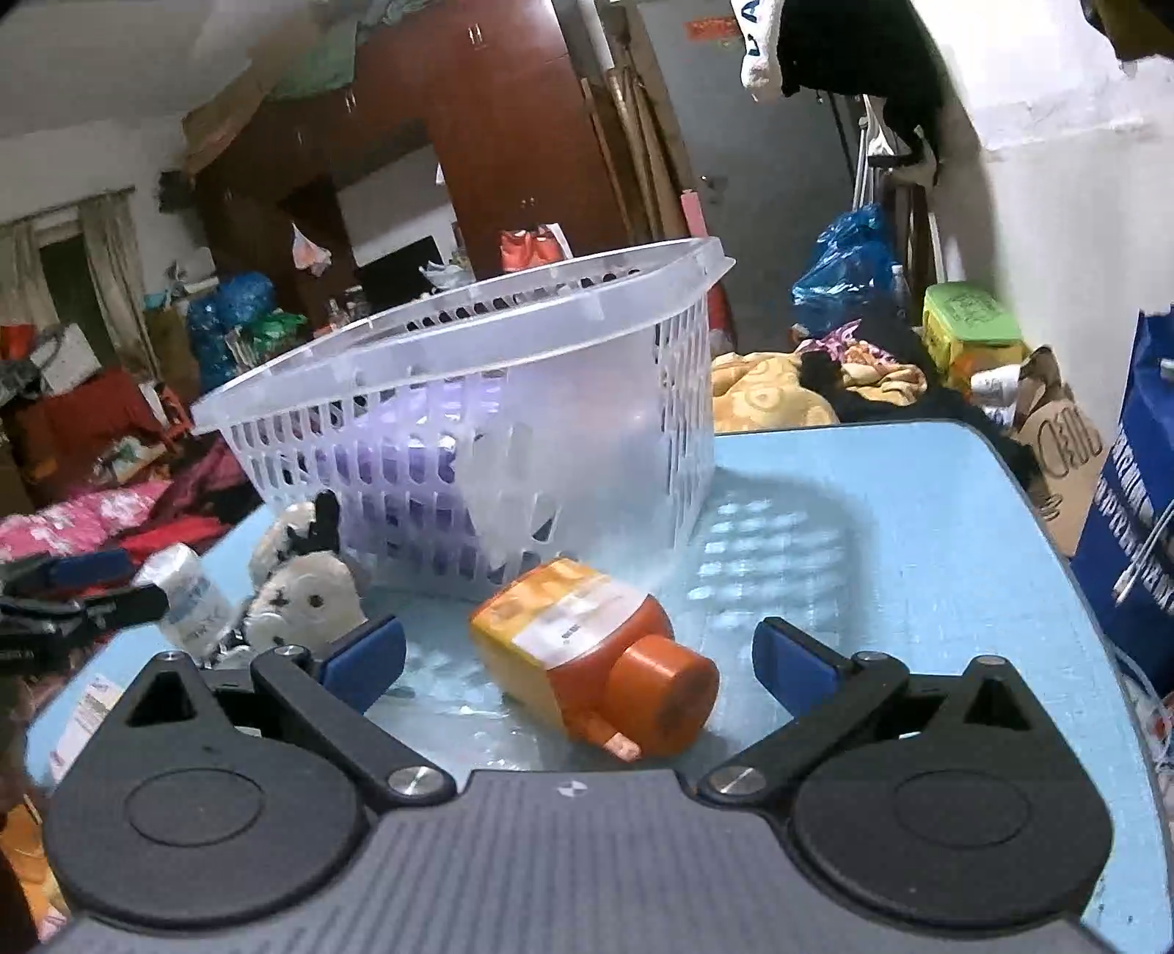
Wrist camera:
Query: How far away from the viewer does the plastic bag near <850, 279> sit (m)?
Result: Its depth is about 1.257 meters.
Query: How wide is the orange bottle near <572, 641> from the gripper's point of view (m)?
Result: 0.048 meters
